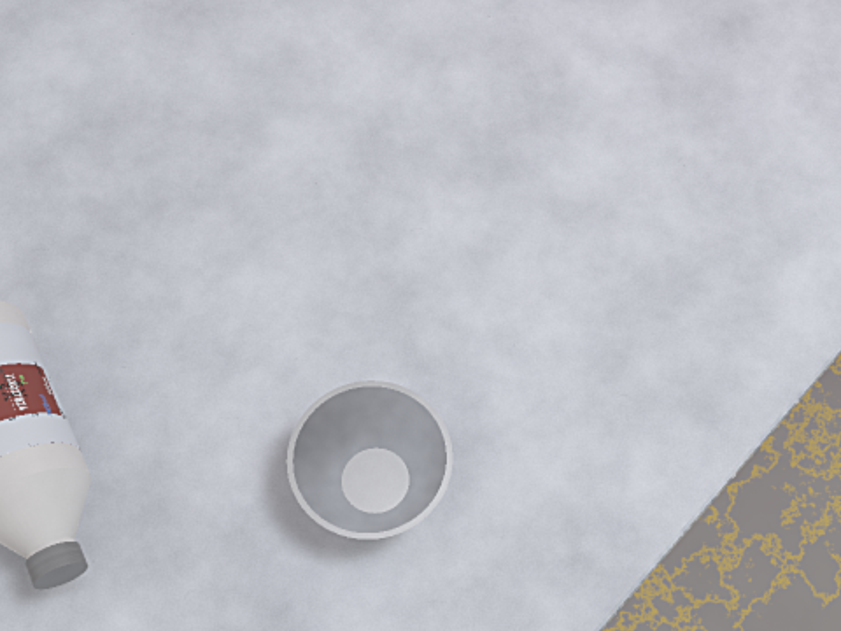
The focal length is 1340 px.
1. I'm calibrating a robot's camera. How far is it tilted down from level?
67°
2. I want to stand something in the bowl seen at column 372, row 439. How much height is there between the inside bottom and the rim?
1.7 in
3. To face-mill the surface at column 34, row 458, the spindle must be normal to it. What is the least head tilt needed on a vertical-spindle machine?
27°
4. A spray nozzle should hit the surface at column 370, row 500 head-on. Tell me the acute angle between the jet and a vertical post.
0°
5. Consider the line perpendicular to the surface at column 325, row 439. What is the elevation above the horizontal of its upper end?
28°
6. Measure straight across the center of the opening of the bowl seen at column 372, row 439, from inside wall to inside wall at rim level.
3.3 in
